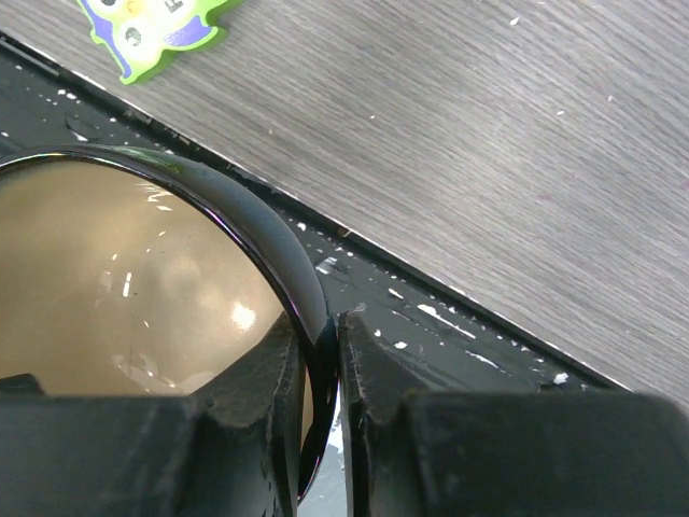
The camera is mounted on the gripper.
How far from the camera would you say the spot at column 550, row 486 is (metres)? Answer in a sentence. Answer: It's about 0.030 m away.
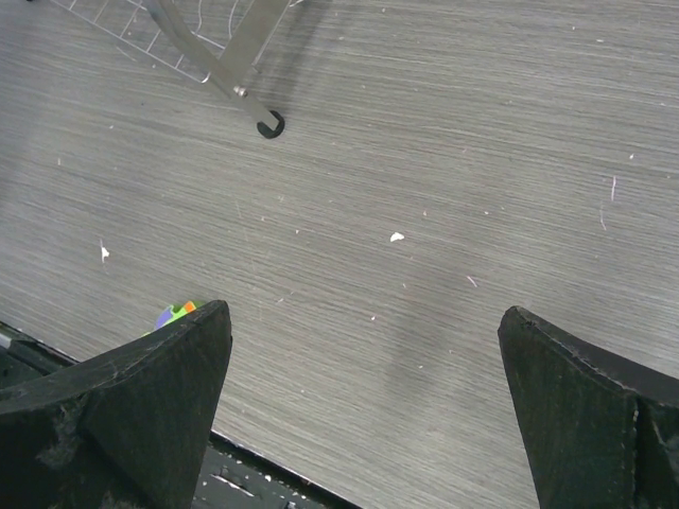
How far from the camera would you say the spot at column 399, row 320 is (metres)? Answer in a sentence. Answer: It's about 0.333 m away.
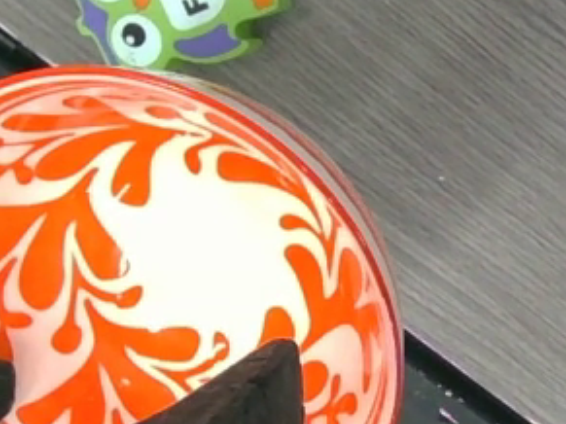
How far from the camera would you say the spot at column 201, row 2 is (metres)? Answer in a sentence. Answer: It's about 0.302 m away.
